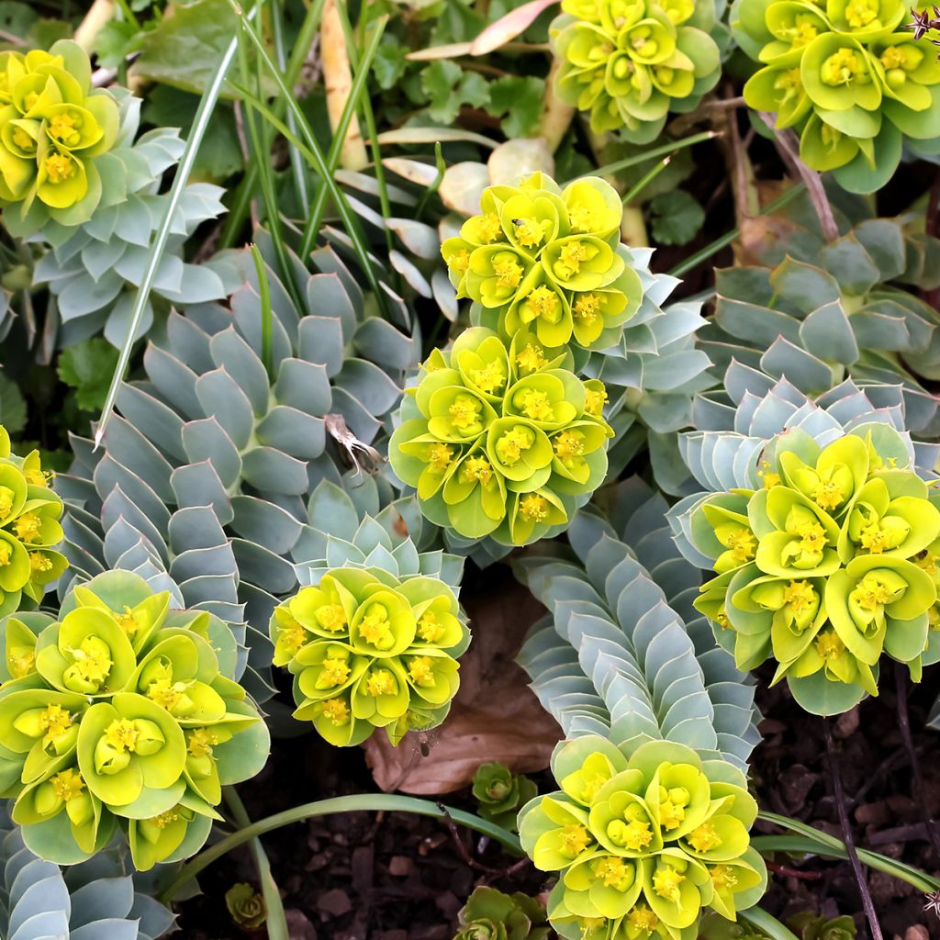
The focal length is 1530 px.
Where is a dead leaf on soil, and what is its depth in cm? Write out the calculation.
Position in the image: (477, 705)
Opposite edges: (430, 793), (534, 599)
Apparent size = sqrt((534 - 430)^2 + (793 - 599)^2) = 220 px
Actual size: about 6.4 cm
Distance from the camera = focal length * actual size / apparent size = 1530 * 6.4 / 220 = 44.5 cm
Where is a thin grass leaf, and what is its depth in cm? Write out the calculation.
Position in the image: (166, 226)
Opposite edges: (95, 447), (252, 7)
Apparent size = sqrt((252 - 95)^2 + (447 - 7)^2) = 467 px
Actual size: about 12.8 cm
Distance from the camera = focal length * actual size / apparent size = 1530 * 12.8 / 467 = 41.9 cm
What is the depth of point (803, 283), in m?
0.430
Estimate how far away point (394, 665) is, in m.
0.353
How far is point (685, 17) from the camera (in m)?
0.429
